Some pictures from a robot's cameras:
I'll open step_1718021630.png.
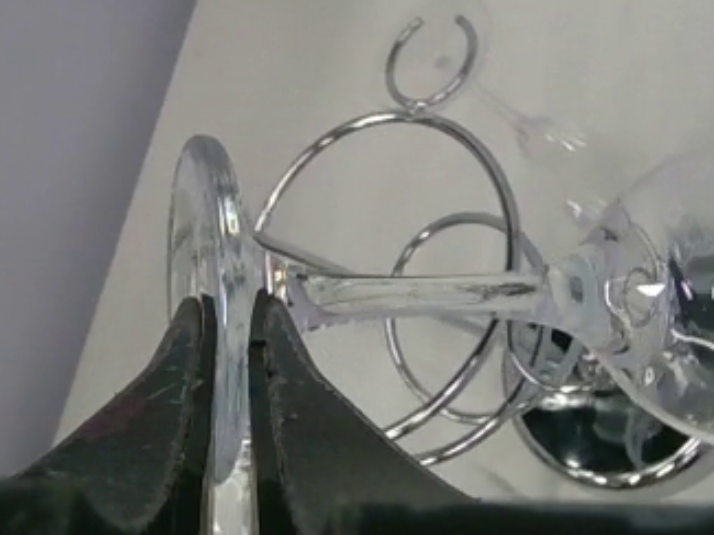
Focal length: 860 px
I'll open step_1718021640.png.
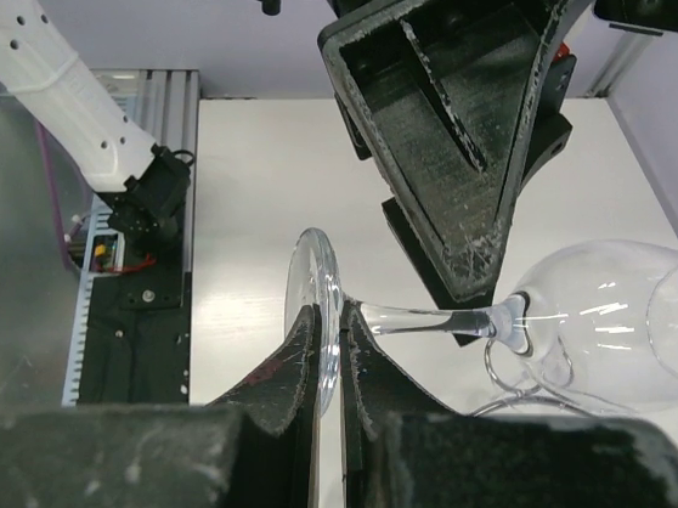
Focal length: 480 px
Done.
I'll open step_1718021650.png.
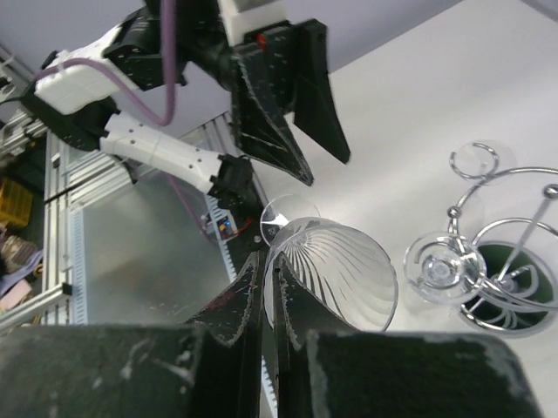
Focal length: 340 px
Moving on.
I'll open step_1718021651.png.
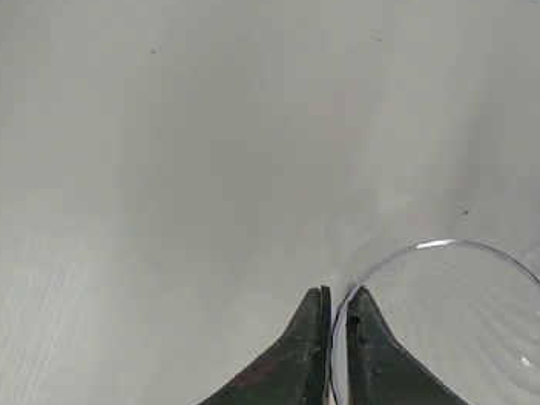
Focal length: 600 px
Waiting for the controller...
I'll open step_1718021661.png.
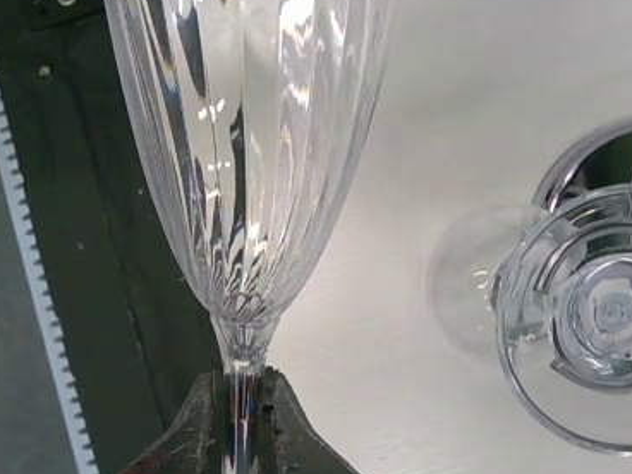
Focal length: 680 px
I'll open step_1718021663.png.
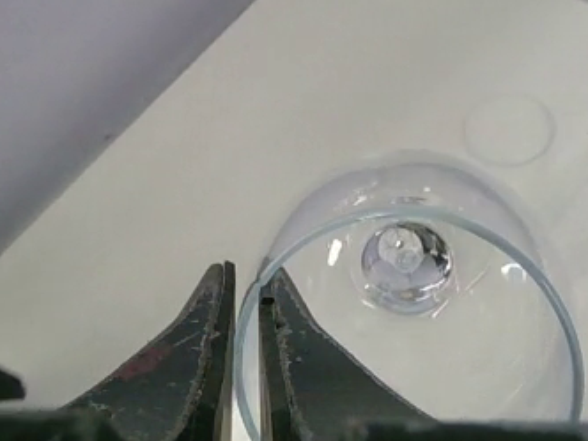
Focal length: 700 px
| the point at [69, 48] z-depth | 0.76 m |
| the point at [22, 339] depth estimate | 0.72 m |
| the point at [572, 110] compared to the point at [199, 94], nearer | The point at [572, 110] |
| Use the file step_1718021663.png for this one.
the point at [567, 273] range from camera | 0.59 m |
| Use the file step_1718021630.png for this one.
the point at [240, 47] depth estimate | 0.91 m |
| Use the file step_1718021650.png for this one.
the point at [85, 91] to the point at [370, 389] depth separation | 0.41 m |
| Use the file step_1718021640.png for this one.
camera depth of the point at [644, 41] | 0.78 m |
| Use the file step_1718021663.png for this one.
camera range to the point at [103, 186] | 0.78 m |
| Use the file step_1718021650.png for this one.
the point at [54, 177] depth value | 1.02 m |
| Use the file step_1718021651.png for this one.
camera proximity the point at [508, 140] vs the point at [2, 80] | The point at [508, 140] |
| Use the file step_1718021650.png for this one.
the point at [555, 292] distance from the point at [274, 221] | 0.47 m |
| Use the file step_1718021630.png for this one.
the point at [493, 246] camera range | 0.61 m |
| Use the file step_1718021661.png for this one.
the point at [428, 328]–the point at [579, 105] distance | 0.17 m |
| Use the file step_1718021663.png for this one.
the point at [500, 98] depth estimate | 0.67 m |
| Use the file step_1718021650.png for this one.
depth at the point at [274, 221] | 0.70 m |
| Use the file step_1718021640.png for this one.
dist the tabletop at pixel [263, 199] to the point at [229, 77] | 0.26 m |
